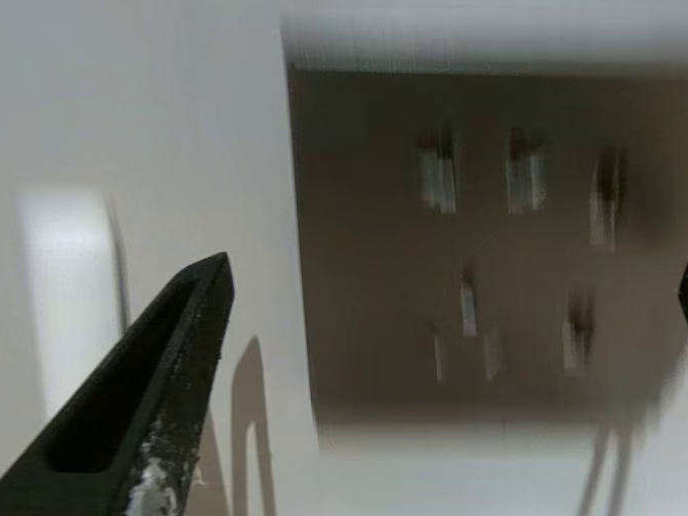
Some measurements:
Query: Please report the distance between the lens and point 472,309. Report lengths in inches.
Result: 5.5
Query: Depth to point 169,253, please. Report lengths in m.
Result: 0.144
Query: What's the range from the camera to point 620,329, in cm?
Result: 13.9
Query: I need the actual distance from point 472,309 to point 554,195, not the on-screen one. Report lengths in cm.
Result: 3.1
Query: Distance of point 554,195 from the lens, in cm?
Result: 12.2
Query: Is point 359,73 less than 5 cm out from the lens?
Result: no
